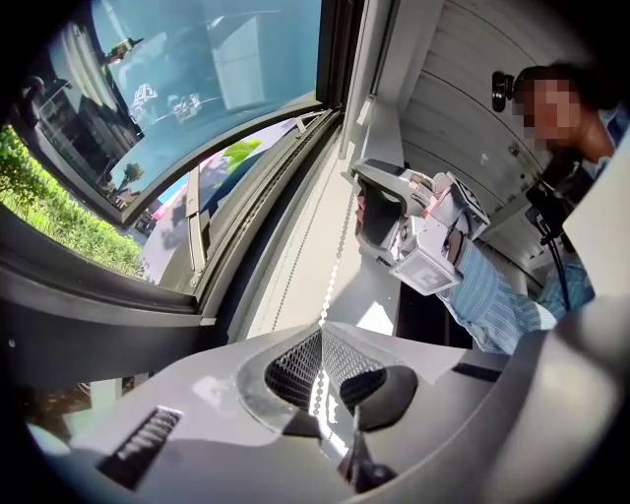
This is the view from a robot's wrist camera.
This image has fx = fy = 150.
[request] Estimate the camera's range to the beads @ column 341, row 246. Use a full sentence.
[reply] From the viewpoint of this photo, the beads @ column 341, row 246 is 28.2 centimeters away.
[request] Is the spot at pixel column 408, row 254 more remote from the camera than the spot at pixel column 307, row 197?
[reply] No
